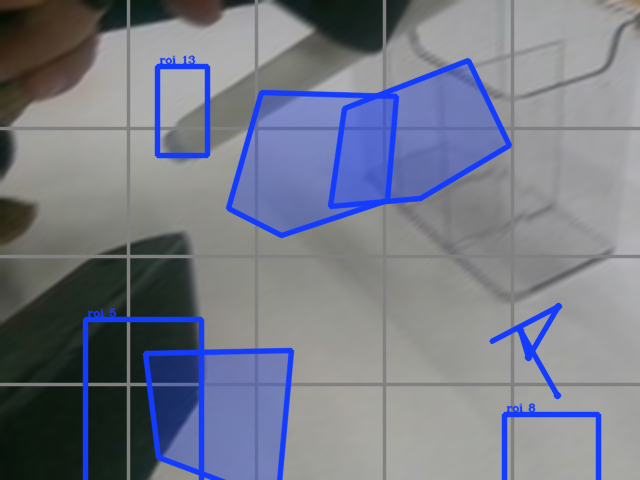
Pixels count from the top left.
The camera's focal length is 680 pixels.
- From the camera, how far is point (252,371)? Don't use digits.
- twenty-five centimetres
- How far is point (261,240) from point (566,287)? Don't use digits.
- fourteen centimetres
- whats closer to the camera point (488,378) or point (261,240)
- point (488,378)
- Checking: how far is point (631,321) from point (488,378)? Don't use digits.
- six centimetres
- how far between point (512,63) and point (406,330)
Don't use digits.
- eleven centimetres
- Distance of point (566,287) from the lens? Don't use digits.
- twenty-six centimetres
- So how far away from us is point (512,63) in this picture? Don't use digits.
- twenty-six centimetres
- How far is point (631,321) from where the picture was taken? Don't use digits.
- twenty-four centimetres
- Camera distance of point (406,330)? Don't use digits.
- twenty-five centimetres
